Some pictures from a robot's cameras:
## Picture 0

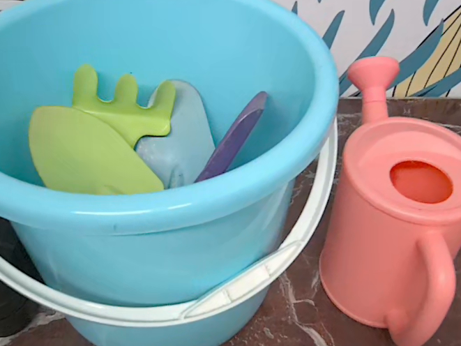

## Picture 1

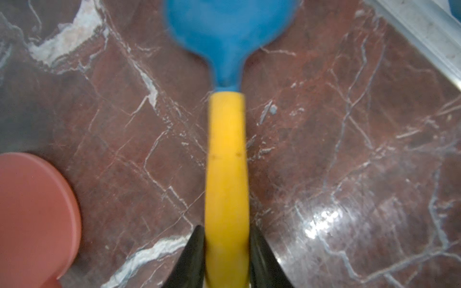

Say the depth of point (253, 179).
Around 9.8 cm.
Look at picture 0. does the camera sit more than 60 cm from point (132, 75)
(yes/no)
No
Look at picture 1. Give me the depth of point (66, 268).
11.6 cm or so.
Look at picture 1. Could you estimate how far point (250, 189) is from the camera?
Depth: 9.9 cm.
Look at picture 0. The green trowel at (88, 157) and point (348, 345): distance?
The distance is about 22.7 cm.
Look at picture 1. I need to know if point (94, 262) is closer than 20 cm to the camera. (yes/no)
Yes
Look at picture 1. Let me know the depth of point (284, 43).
The depth is 9.1 cm.
